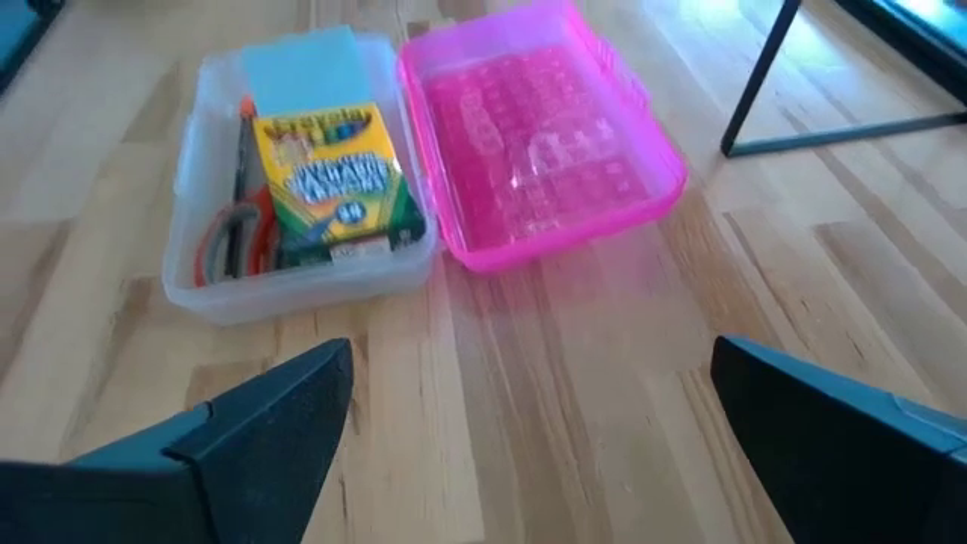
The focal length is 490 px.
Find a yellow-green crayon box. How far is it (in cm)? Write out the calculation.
Position in the image: (348, 212)
Opposite edges: (272, 194), (399, 169)
Size in pixels = √((399 − 272)² + (194 − 169)²) = 129 px
True size ≈ 6.7 cm
Depth = focal length × true size ÷ size in pixels = 490 × 6.7 ÷ 129 = 25.4 cm
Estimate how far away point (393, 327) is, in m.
0.26
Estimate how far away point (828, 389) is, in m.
0.08
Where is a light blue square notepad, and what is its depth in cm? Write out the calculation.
Position in the image: (304, 68)
Opposite edges: (248, 83), (361, 62)
Size in pixels = √((361 − 248)² + (83 − 62)²) = 115 px
True size ≈ 7.1 cm
Depth = focal length × true size ÷ size in pixels = 490 × 7.1 ÷ 115 = 30.3 cm
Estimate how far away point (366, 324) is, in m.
0.26
